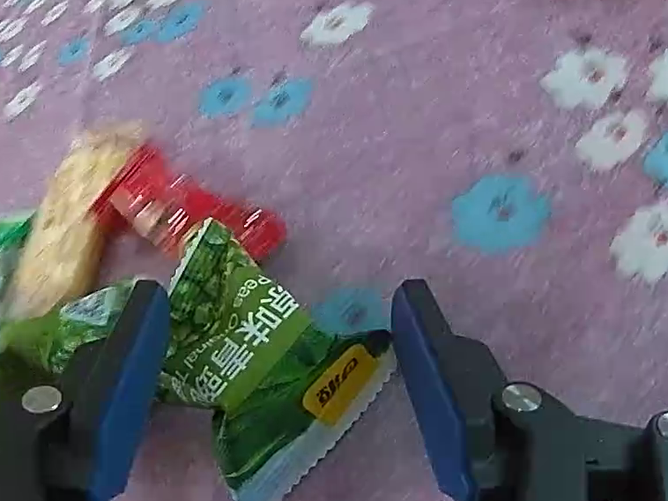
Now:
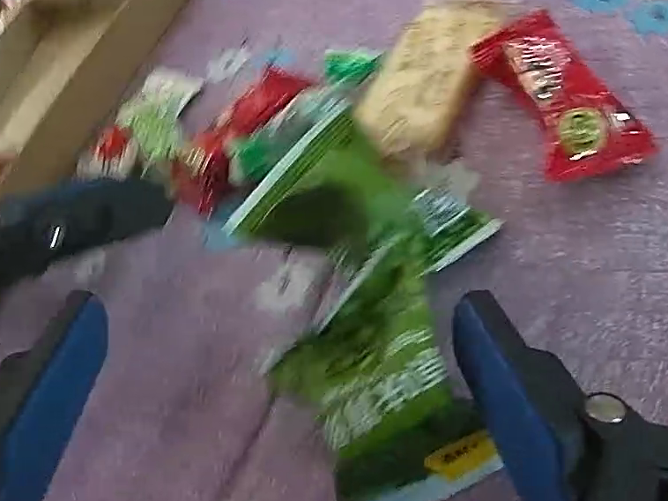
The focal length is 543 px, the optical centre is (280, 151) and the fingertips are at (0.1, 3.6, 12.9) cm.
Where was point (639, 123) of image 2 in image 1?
[263, 225]
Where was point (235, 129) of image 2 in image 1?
out of view
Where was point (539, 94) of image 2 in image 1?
[157, 227]
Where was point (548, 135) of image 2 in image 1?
[171, 266]
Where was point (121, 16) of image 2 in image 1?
out of view
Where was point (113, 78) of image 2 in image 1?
out of view
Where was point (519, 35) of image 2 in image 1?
[131, 173]
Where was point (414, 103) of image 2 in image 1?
[56, 261]
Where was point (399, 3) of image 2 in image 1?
[54, 152]
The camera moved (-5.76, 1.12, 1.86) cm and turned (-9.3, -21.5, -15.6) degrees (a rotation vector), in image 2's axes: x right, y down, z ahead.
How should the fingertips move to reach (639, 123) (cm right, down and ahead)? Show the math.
In image 1: (263, 225)
Lens distortion: too large to triangulate
Depth: about 13.0 cm
Right of the camera: about 10.2 cm
Down from the camera: about -0.8 cm
Offset = (right, down, depth) - fingertips = (10.2, -0.8, 13.0) - (0.1, 3.6, 12.9) = (10.1, -4.4, 0.1) cm
Between the fingers? no
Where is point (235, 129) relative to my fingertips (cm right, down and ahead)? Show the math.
In image 1: out of view, so can't triangulate
Depth: about 21.0 cm
Right of the camera = (x - centre x) * depth / focal length = (235 - 280) * 21.0 / 543 = -1.7 cm
Down from the camera = (y - centre y) * depth / focal length = (129 - 151) * 21.0 / 543 = -0.9 cm
Offset = (right, down, depth) - fingertips = (-1.7, -0.9, 21.0) - (0.1, 3.6, 12.9) = (-1.8, -4.5, 8.1) cm
Between the fingers? no
